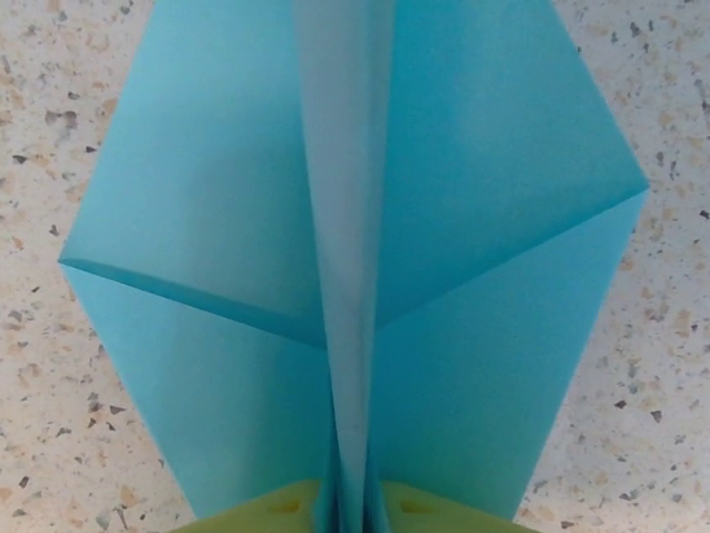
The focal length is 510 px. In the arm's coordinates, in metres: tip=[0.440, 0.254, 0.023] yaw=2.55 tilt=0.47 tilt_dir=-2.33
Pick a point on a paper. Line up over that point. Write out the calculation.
Paper: pixel (349, 236)
Going straight down, the gripper lands at: (348, 505)
Gap right in the image ≈ 0.000 m
Gap up in the image ≈ 0.049 m
Image right, in the arm's axes = (cos(yaw), sin(yaw)) = (cos(2.55), sin(2.55)) = (-0.830, 0.558)
Image up, in the arm's axes = (-sin(yaw), cos(yaw)) = (-0.558, -0.830)
Move = gap right × image right + gap up × image up = 0.000 × (-0.830, 0.558) + 0.049 × (-0.558, -0.830) = (-0.027, -0.041) m
Goal = tip + move = (0.440, 0.254) + (-0.027, -0.041) = (0.413, 0.213) m
Length of the move = √((-0.027)² + (-0.041)²) = 0.049 m
Lined up before moving (within 0.02 m)? 0.049 ≥ 0.02, so no
